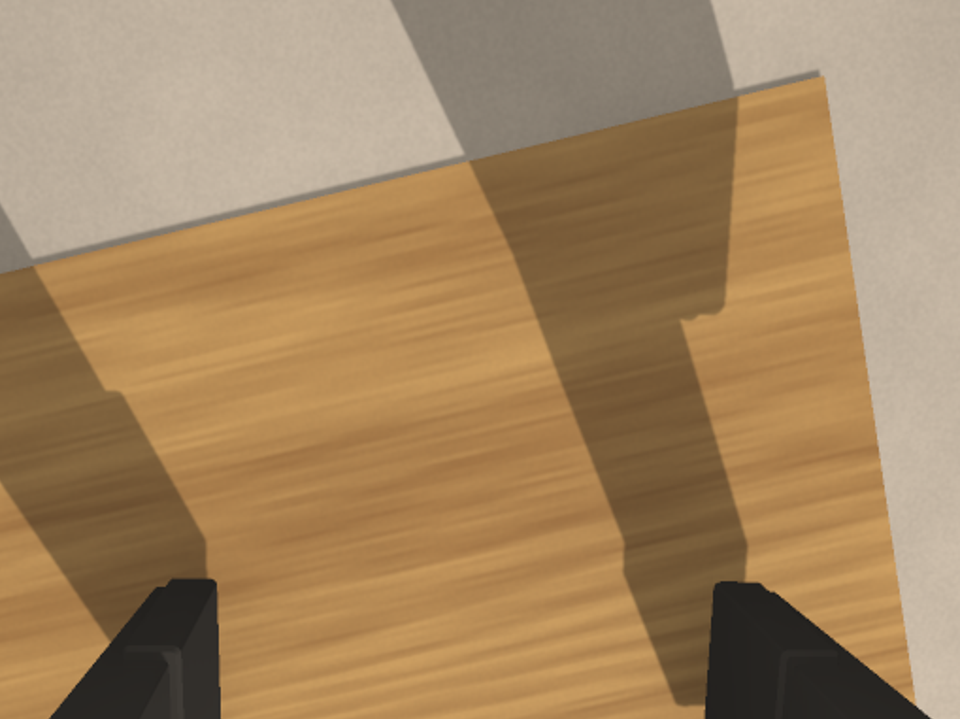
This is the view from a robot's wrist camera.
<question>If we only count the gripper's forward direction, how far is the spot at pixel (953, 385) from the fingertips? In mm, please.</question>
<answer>About 6 millimetres.</answer>
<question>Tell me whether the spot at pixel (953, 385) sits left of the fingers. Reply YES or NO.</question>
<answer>NO</answer>
